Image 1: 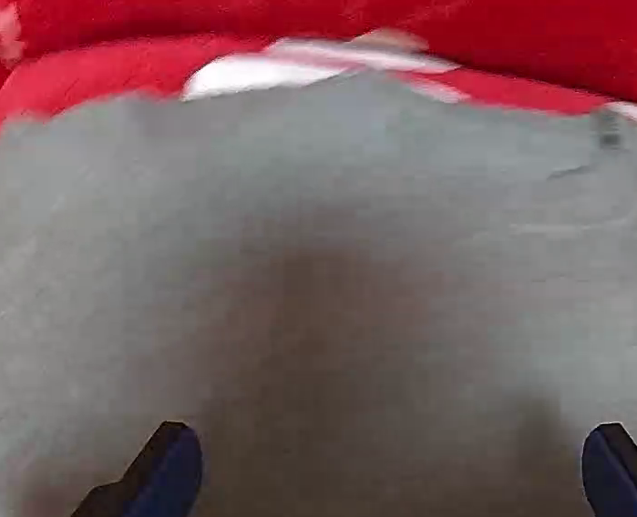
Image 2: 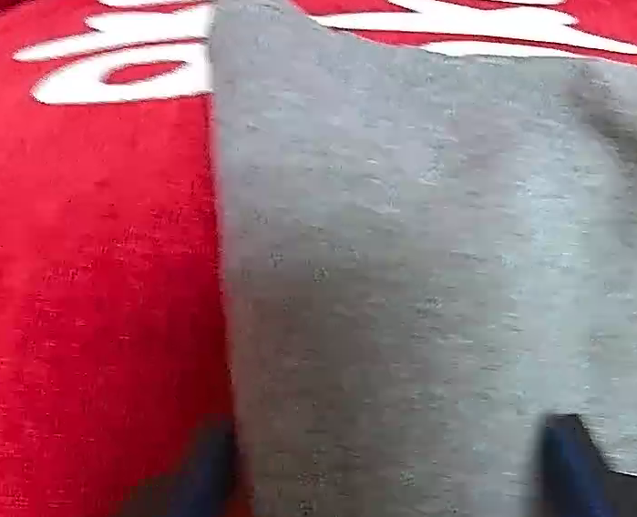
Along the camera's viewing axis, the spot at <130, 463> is 14.5 cm out.
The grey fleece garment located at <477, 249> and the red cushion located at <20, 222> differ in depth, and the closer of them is the grey fleece garment.
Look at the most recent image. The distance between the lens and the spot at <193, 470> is 9.6 cm.
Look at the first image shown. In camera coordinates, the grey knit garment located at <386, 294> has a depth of 18.0 cm.
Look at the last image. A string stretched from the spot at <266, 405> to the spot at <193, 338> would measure 6.2 cm.
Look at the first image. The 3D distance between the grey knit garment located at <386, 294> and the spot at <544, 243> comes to 6.5 cm.
